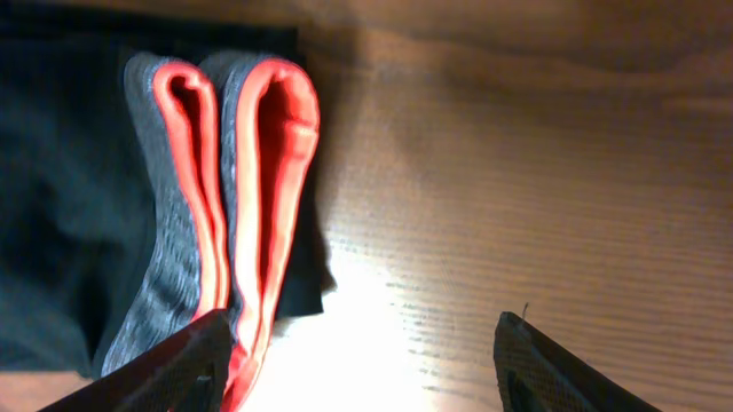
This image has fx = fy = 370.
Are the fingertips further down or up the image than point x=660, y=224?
down
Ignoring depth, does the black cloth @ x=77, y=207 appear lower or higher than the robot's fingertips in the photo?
higher
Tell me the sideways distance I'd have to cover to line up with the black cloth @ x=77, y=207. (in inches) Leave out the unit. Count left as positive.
5.9
